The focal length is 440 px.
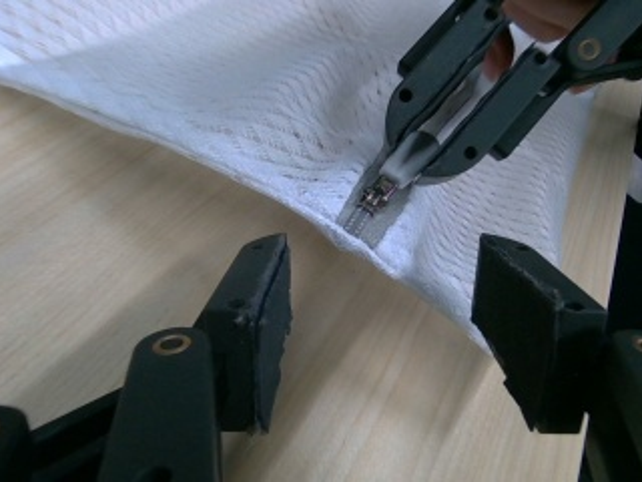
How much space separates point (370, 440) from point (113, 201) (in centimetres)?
10.7

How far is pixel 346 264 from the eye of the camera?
0.514ft

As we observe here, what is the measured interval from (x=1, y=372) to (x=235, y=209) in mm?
76

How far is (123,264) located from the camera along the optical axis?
0.128m

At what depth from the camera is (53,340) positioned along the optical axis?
11.4cm

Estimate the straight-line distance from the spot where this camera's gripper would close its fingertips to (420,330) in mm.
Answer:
54

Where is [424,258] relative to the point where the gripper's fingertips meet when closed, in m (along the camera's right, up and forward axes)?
(0.022, 0.001, 0.046)

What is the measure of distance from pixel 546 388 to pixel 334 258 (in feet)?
0.305

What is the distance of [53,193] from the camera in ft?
0.425

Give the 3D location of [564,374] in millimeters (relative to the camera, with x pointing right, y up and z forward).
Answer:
(40, -22, 70)

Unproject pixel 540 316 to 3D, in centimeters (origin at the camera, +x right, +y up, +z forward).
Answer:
(3.8, -1.3, 7.2)

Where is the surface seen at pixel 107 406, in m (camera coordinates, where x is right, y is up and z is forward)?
(-0.031, -0.024, 0.064)

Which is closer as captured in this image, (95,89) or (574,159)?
(95,89)

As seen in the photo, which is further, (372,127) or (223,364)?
(372,127)

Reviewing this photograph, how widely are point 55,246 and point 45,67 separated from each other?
0.198 feet

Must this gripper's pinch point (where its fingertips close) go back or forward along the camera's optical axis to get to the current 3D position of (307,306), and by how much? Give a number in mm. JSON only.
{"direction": "forward", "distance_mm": 31}

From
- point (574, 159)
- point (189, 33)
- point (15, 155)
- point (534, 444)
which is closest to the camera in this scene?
point (15, 155)

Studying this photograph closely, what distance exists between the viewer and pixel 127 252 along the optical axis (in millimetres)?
130

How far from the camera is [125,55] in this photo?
15.6cm

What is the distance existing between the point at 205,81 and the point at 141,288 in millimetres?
81

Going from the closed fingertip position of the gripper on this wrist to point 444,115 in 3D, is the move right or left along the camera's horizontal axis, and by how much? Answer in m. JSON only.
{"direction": "right", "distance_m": 0.018}

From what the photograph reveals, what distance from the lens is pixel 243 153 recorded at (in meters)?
0.140

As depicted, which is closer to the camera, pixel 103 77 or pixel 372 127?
pixel 103 77

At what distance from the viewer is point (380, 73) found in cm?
19.8

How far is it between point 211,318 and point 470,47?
86 mm

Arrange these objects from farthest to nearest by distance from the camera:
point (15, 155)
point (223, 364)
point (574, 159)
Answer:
point (574, 159) > point (15, 155) > point (223, 364)

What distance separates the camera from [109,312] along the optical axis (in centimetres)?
12.1
